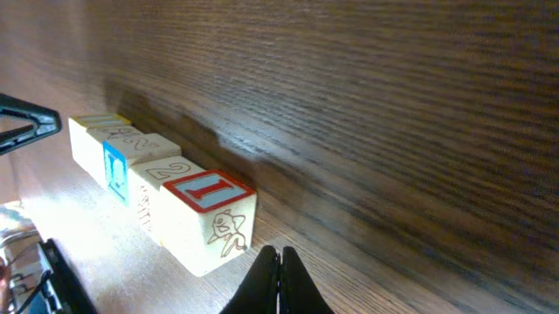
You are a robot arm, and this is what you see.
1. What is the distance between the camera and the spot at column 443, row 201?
about 7.7 cm
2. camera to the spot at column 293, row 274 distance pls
about 7.1 cm
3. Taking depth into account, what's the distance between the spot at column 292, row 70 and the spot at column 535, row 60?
about 6.6 cm
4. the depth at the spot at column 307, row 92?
about 10.0 cm
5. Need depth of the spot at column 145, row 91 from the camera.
about 17.8 cm
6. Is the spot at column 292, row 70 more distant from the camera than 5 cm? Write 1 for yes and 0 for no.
1
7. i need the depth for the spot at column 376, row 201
about 9.0 cm
